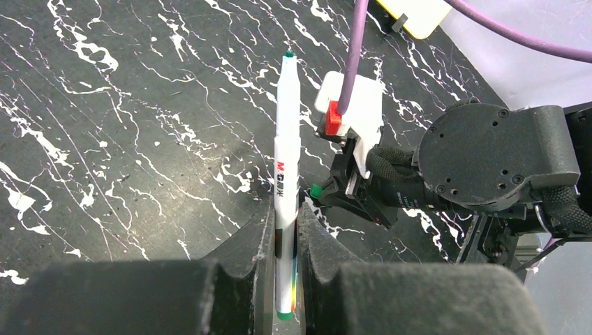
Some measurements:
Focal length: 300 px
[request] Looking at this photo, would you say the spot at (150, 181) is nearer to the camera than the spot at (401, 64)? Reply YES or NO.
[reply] YES
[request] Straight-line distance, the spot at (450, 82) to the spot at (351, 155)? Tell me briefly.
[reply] I get 42.3 centimetres.
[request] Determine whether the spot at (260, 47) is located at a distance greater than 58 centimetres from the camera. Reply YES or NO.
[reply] NO
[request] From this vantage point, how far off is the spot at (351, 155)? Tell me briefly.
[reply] About 25.9 centimetres.
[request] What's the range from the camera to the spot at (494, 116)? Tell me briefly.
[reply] The depth is 15.7 centimetres.
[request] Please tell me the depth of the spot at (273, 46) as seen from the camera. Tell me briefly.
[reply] Close to 41.0 centimetres.
